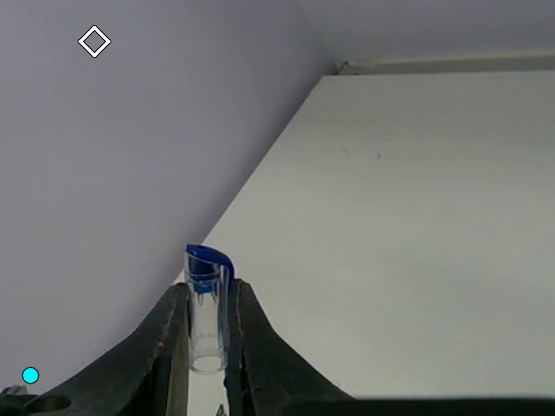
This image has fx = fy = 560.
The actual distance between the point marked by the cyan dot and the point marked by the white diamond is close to 15 inches.
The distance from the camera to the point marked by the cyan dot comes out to 24 inches.
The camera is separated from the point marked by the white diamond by 24 inches.
